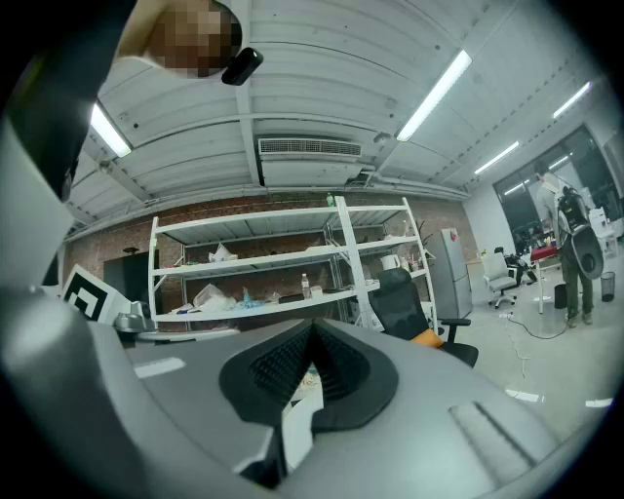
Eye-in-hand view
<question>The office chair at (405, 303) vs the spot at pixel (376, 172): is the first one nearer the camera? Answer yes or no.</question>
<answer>Yes.</answer>
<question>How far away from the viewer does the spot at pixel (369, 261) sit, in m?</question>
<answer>Around 2.074m.</answer>
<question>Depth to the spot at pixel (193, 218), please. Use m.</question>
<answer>Around 1.752m.</answer>
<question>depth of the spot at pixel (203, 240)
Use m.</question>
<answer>Around 1.584m.</answer>
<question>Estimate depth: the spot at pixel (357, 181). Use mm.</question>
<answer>Around 2250mm.</answer>
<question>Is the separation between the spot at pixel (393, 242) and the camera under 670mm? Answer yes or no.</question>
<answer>No.</answer>
